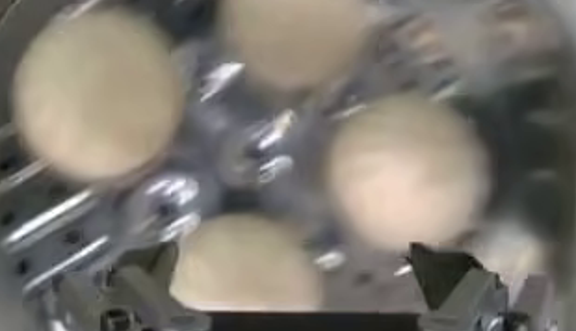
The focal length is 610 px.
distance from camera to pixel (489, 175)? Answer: 11.5 inches.
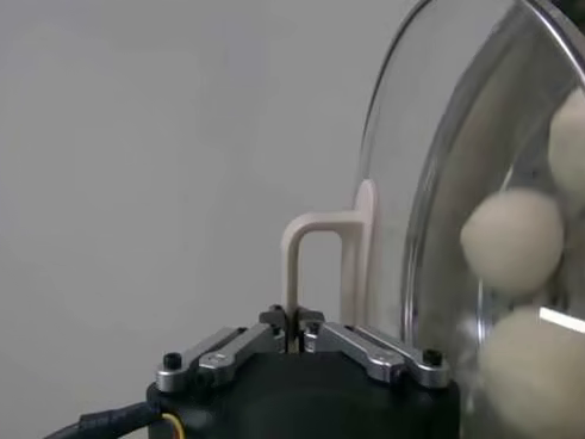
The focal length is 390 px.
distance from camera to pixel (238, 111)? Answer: 21.1 inches.
